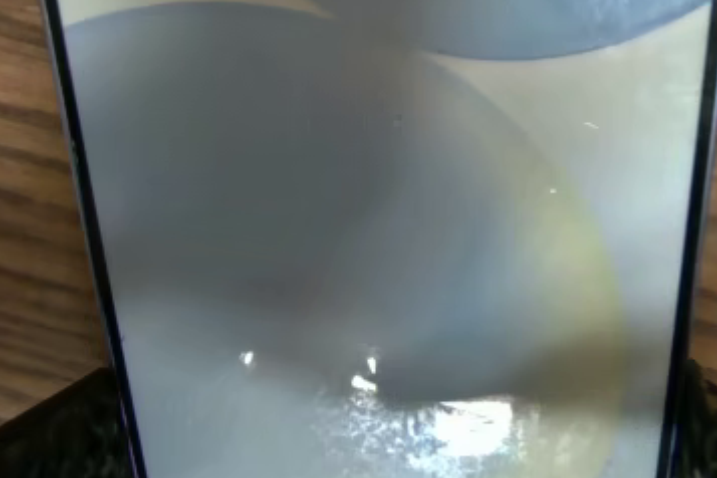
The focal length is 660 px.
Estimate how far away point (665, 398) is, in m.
0.085
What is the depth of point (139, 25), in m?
0.070
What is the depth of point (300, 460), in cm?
9.0
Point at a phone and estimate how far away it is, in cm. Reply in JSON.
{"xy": [390, 31], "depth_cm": 6.8}
